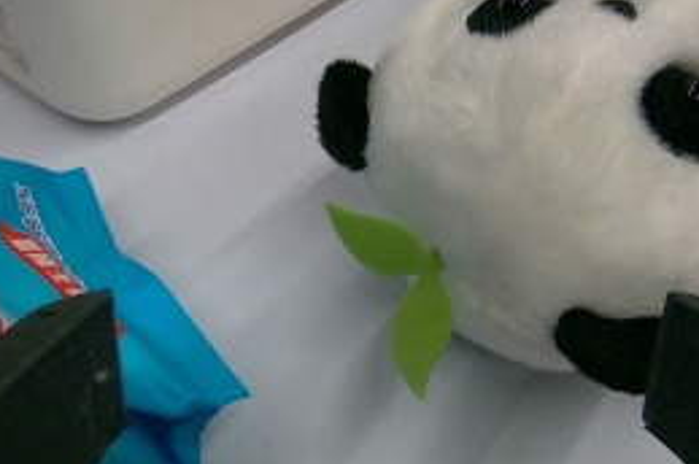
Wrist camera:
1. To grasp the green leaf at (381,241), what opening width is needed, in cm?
1.4 centimeters
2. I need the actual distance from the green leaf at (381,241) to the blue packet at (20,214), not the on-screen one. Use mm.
104 millimeters
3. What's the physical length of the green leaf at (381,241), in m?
0.028 meters
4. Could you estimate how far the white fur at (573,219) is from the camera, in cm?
13.3 centimeters
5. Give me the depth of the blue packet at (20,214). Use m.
0.168 meters
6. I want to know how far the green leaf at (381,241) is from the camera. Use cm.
16.6 centimeters
